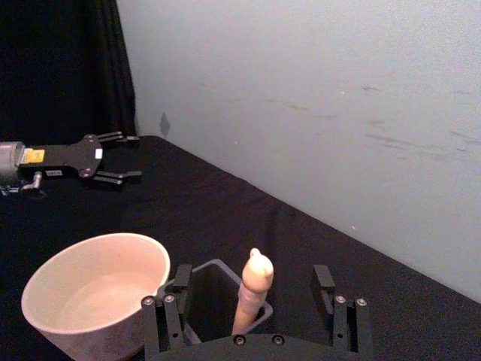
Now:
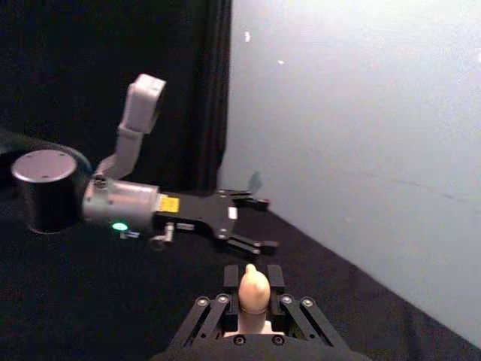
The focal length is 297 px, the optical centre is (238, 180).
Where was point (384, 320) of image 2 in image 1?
[256, 218]
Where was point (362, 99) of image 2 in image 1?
[225, 26]
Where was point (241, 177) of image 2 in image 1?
[153, 121]
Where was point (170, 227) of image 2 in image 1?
[38, 175]
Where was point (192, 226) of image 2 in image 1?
[60, 171]
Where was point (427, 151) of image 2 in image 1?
[276, 69]
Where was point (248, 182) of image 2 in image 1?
[159, 124]
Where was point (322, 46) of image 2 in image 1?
out of view
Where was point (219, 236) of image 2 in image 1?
[84, 175]
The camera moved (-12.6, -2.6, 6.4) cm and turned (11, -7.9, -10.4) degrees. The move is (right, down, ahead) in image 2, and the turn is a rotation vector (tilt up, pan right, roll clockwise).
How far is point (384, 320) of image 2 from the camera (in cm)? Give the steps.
In image 1: (256, 218)
Lens distortion: small
Corrected for the turn = (256, 218) rotated by (-11, 7.9, 10.4) degrees = (286, 286)
Disparity in x = 286 - 384 = -98 px
Pixels from centre = 286 - 238 = 48 px
Depth = (focal length · move right - pixels from centre · move ahead) / disparity = (297 · (-12.6) - 48 · 6.4) / (-98) = (-3742.2 - 307.2) / (-98) = -4049.4 / (-98) = 41.3 cm
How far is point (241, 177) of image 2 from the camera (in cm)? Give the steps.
In image 1: (153, 121)
Lens distortion: small
Corrected for the turn = (153, 121) rotated by (-11, 7.9, 10.4) degrees = (203, 169)
Disparity in x = 203 - 241 = -38 px
Pixels from centre = 203 - 238 = -35 px
Depth = (focal length · move right - pixels from centre · move ahead) / disparity = (297 · (-12.6) - (-35) · 6.4) / (-38) = (-3742.2 - (-224)) / (-38) = -3518.2 / (-38) = 92.6 cm
